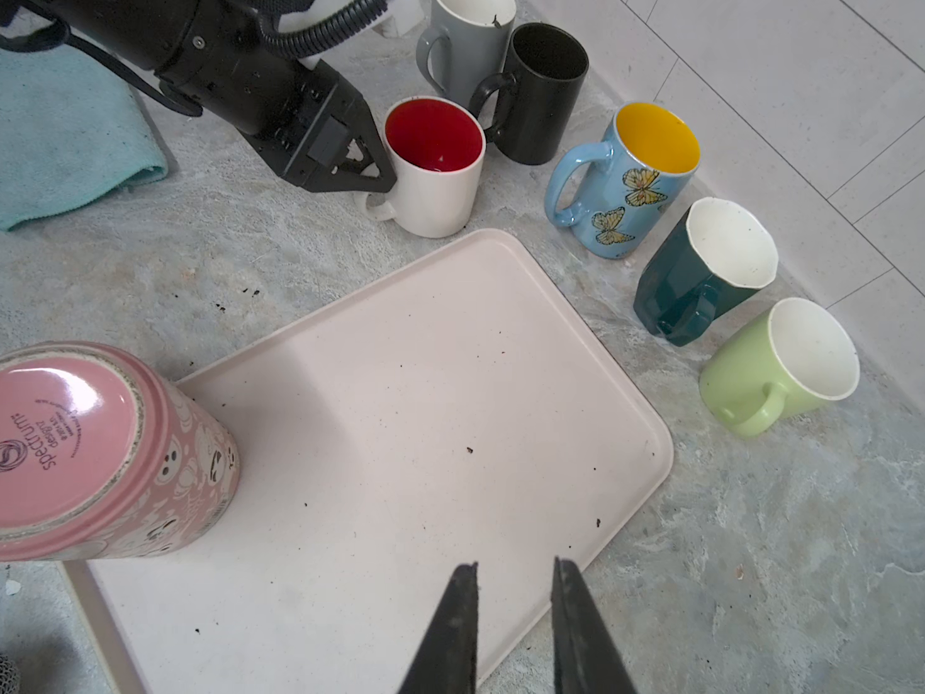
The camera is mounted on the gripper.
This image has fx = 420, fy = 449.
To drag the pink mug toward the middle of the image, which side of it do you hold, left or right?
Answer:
Right
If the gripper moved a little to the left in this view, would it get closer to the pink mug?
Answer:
Yes
